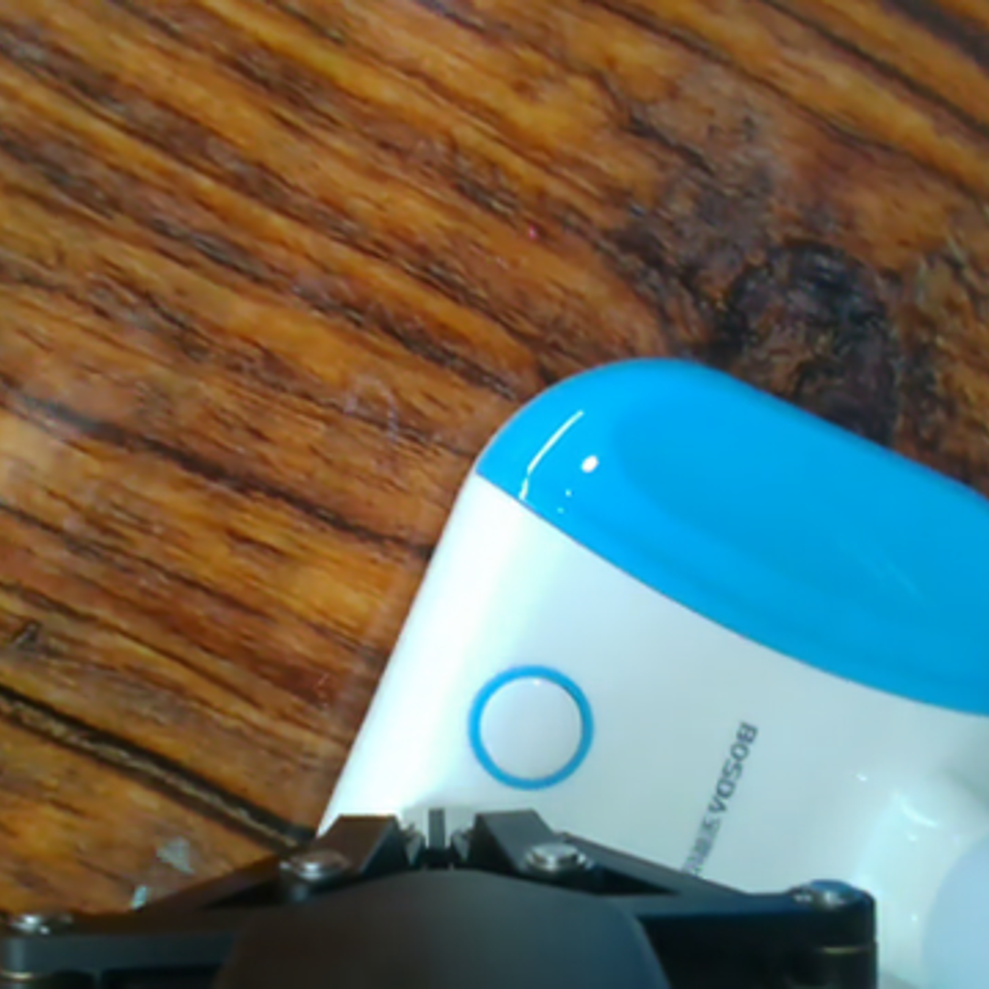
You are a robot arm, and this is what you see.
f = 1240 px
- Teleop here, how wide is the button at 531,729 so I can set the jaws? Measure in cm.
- Roughly 2.5 cm.
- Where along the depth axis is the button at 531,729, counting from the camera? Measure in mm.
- It's about 260 mm away.
